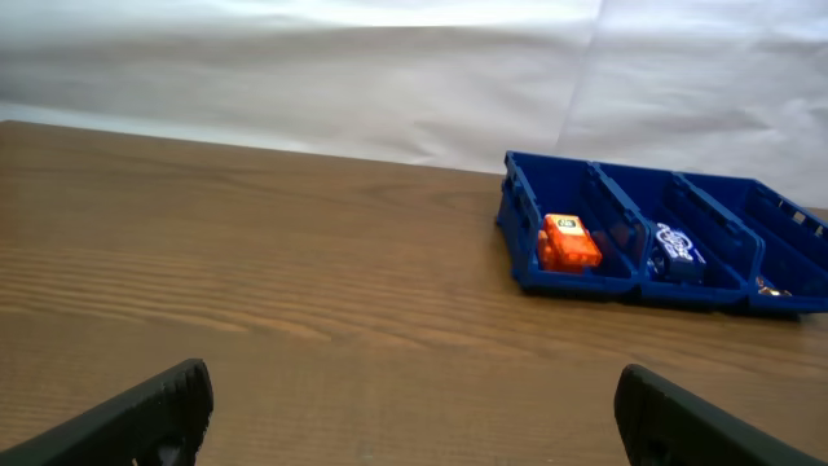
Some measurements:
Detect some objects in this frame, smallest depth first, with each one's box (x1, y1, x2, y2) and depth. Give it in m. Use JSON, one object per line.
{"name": "blue plastic bin", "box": [596, 163, 763, 307], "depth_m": 0.382}
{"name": "orange tic tac box", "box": [538, 214, 602, 273], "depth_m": 0.389}
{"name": "blue plastic bin", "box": [684, 173, 828, 313], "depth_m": 0.411}
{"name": "dark blue box", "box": [497, 151, 828, 313], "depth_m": 0.448}
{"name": "blue plastic bin", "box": [497, 151, 647, 295], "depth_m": 0.495}

